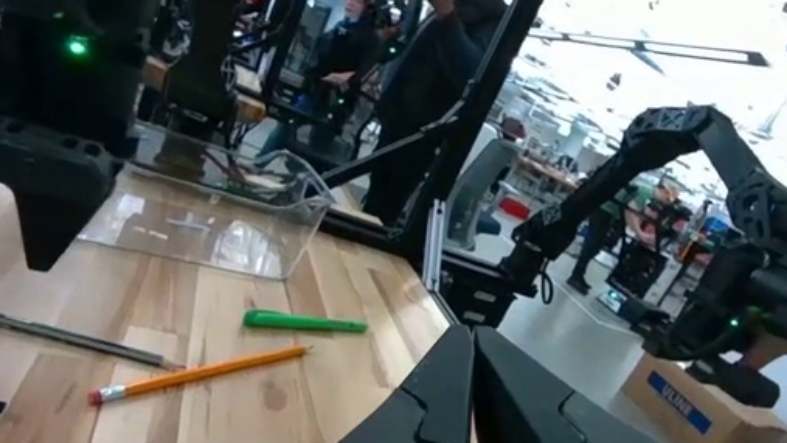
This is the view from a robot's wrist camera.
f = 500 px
Q1. How far back from the lens is the orange pencil near (x=114, y=392)? (in centimeters)
A1. About 31.4 centimeters.

Q2. Is the orange pencil near (x=114, y=392) leftward or rightward of the gripper?
A2. Left.

Q3. Tool frame: the orange pencil near (x=114, y=392)'s up/down offset from the tool axis? (in centimeters)
A3. Down by 12.8 centimeters.

